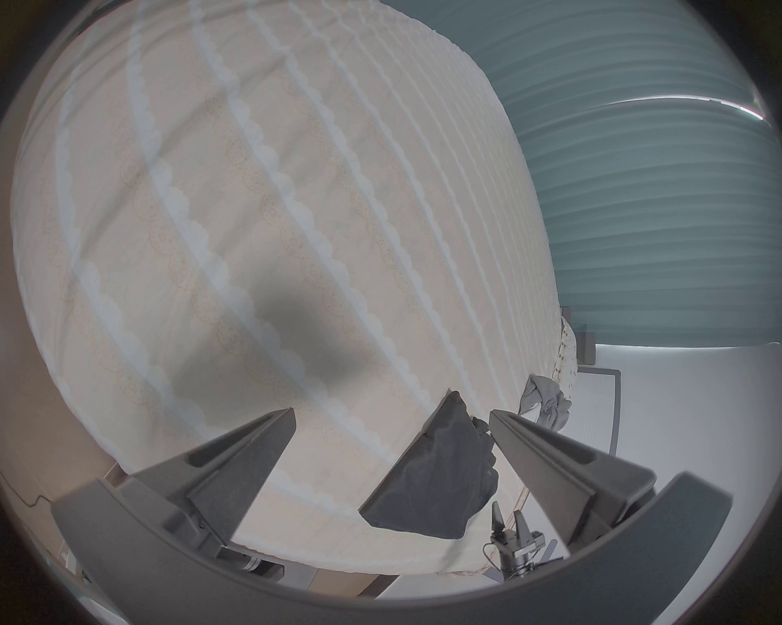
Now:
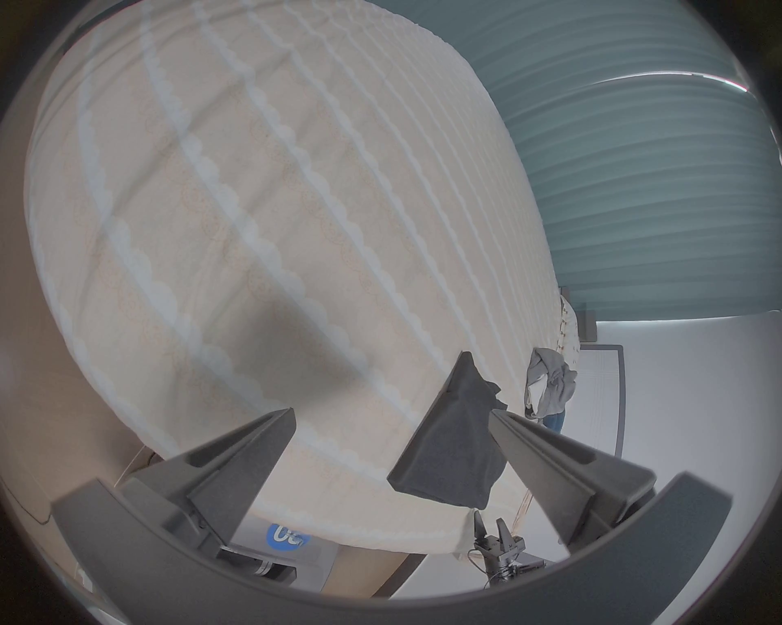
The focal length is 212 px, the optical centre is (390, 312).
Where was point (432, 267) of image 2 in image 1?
[426, 305]
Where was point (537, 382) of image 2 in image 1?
[530, 411]
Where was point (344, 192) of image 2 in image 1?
[331, 225]
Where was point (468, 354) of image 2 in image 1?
[456, 394]
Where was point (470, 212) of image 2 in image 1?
[474, 239]
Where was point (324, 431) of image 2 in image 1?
[299, 477]
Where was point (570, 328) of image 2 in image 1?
[568, 351]
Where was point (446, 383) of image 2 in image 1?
[431, 423]
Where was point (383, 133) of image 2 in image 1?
[383, 152]
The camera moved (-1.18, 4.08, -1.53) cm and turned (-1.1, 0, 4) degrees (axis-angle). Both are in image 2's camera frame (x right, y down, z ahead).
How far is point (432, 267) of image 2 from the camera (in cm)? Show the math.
Match in image 1: (426, 305)
Lens distortion: small
Corrected for the turn = (426, 305) rotated by (1.1, 0, -4) degrees = (425, 298)
Parallax in y = 298 - 267 = 31 px
Pixels from centre = 298 - 312 = -14 px
Depth = (focal length · move down - pixels from centre · move ahead) / parallax = (212 · 4.08 - (-14) · (-1.53)) / 31 = (864.96 - 21.42) / 31 = 843.54 / 31 = 27.2 cm
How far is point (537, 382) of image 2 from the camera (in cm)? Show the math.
Match in image 1: (530, 411)
Lens distortion: too large to triangulate
Estimated depth ≈ 53.7 cm
